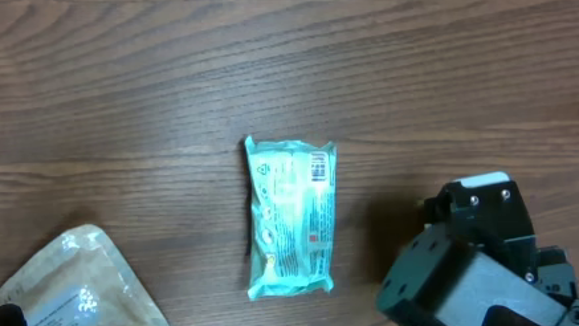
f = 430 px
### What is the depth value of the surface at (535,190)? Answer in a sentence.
From the viewpoint of this photo, the surface at (535,190) is 455 millimeters away.

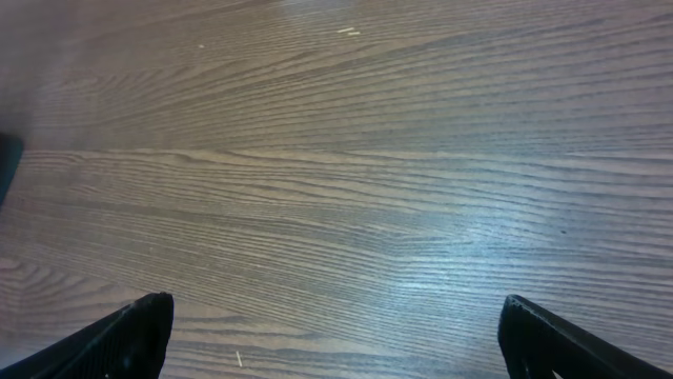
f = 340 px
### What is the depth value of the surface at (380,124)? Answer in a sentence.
From the viewpoint of this photo, the surface at (380,124) is 323 millimeters away.

